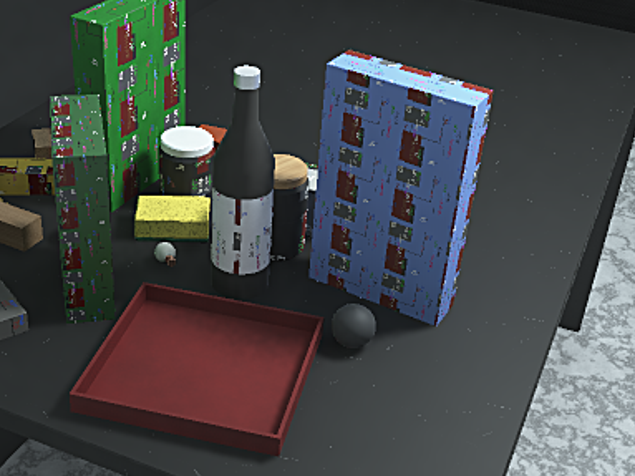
How far does the tray at (201, 369) lie from the point of view of this shot?
(A) 31 inches (B) 44 inches
(B) 44 inches
Determine whether the box at (133, 78) is positioned farther from the camera than pixel (118, 362).
(A) No (B) Yes
(B) Yes
Would you say the sponge at (171, 219) is behind pixel (72, 236), depth-wise, from the camera's view?
(A) Yes (B) No
(A) Yes
Checking: how far is the block at (2, 223) from my camera right now?
(A) 51 inches (B) 193 inches (C) 99 inches
(A) 51 inches
Report the point-to-point distance between the sponge at (171, 219) and the block at (2, 223).
(A) 5 inches (B) 9 inches
(B) 9 inches
